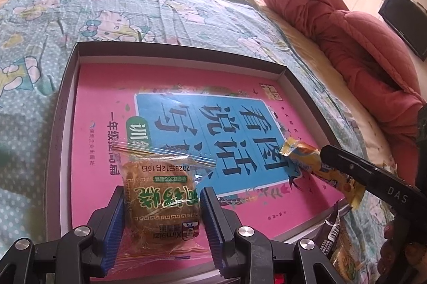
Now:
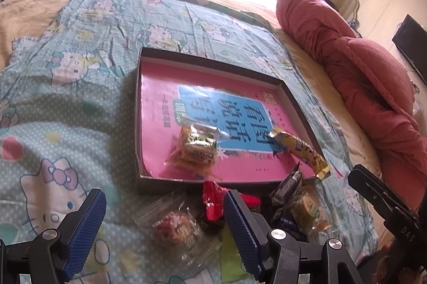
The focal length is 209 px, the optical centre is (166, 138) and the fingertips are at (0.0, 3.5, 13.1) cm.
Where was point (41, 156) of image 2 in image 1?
out of view
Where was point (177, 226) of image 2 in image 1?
out of view
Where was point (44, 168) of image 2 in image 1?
out of view
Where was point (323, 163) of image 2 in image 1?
[357, 185]
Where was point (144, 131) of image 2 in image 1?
[75, 187]
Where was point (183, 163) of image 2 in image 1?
[145, 244]
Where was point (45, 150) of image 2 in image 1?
out of view
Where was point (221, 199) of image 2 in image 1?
out of view
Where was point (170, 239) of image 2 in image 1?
out of view
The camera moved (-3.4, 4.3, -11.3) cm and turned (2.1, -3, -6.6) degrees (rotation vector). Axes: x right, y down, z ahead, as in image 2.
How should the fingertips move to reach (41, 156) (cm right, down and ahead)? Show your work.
Same point in image 1: out of view, so can't triangulate
Depth ~ 18.1 cm
Right of the camera ~ -12.5 cm
Down from the camera ~ 1.8 cm
From the fingertips = (right, down, depth) - fingertips = (-12.5, 1.8, 18.1) - (0.0, 3.5, 13.1) = (-12.5, -1.7, 5.0) cm
Is that point where the fingertips would close? no
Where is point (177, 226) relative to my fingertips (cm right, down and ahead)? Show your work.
Same point in image 1: out of view, so can't triangulate
Depth ~ 16.7 cm
Right of the camera ~ 0.9 cm
Down from the camera ~ 7.5 cm
From the fingertips = (right, down, depth) - fingertips = (0.9, 7.5, 16.7) - (0.0, 3.5, 13.1) = (0.9, 4.0, 3.6) cm
Is that point where the fingertips would close? no
